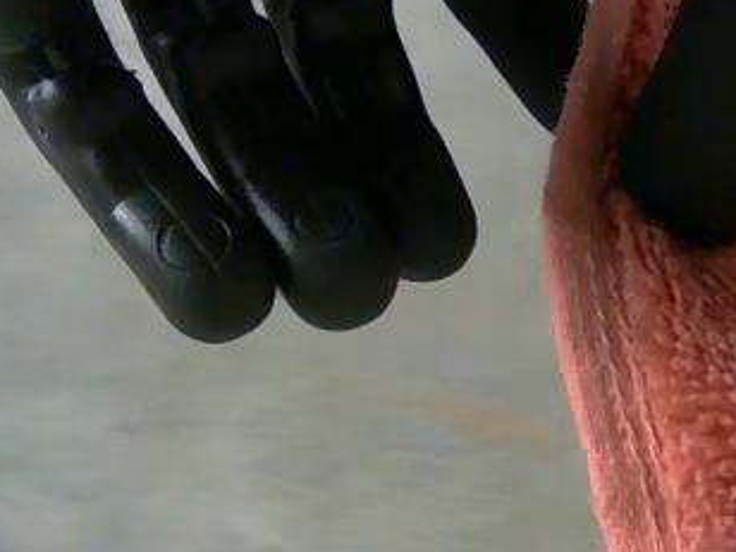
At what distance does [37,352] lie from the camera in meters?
0.513

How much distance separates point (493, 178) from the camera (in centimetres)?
38.2

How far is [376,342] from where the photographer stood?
411 millimetres

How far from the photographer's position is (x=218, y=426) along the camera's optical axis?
1.492 feet

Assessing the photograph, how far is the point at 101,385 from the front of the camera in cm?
49.0

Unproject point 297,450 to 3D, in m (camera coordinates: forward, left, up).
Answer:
(0.433, 0.032, -0.081)

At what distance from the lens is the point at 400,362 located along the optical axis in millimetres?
406

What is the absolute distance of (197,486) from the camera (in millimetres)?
462

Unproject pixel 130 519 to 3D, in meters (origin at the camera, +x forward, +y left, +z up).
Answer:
(0.484, 0.122, -0.126)

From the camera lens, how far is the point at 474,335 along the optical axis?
389 mm

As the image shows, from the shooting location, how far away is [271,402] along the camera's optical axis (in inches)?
17.30

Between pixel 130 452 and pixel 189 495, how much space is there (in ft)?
0.138

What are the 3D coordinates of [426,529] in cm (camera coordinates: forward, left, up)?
(40.3, -2.6, -11.1)
